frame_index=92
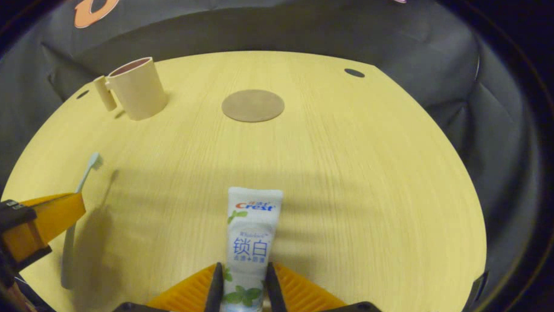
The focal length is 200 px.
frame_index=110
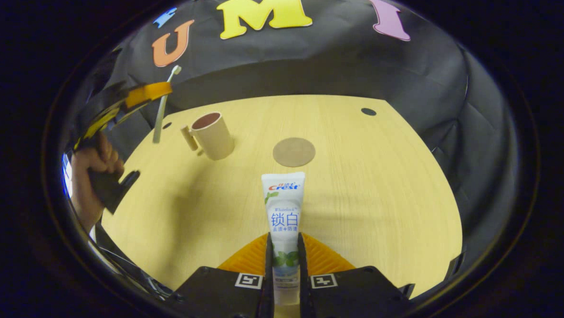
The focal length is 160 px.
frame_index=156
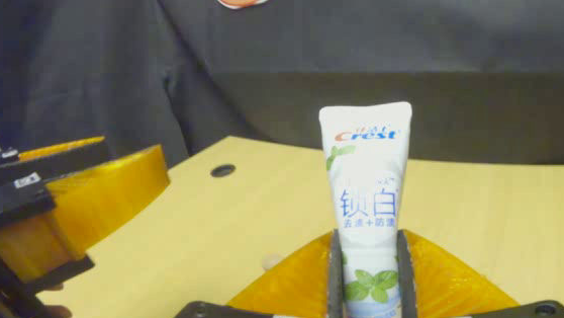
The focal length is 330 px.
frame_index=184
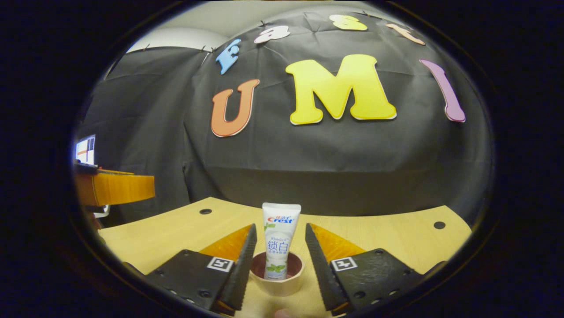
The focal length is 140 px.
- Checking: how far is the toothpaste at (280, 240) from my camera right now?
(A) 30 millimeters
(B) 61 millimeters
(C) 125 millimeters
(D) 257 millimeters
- (C)
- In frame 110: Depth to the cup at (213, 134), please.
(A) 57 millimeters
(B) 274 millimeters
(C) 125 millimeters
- (B)
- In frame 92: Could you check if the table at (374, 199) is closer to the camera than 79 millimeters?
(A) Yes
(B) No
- (B)
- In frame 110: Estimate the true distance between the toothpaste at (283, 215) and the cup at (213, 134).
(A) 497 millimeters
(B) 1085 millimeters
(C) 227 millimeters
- (C)
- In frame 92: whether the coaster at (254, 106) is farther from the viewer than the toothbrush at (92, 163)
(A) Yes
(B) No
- (A)
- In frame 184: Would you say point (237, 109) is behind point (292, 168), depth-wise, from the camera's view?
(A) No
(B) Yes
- (B)
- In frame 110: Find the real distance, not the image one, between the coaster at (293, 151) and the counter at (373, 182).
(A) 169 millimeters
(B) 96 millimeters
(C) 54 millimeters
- (A)
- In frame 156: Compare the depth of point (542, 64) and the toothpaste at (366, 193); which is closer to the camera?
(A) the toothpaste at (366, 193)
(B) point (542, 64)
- (A)
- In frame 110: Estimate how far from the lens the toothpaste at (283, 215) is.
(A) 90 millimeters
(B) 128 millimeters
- (B)
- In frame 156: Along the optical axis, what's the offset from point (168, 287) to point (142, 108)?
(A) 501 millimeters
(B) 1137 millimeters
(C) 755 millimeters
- (A)
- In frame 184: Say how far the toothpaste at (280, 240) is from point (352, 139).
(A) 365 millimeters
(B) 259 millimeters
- (A)
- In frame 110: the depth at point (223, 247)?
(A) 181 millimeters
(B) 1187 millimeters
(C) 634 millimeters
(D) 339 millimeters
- (A)
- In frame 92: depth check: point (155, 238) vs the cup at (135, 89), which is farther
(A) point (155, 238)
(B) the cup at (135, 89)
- (B)
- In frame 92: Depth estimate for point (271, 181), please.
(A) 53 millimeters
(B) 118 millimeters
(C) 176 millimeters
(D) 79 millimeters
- (C)
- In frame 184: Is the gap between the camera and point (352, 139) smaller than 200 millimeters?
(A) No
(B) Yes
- (A)
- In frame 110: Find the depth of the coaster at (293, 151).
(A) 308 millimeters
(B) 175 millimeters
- (A)
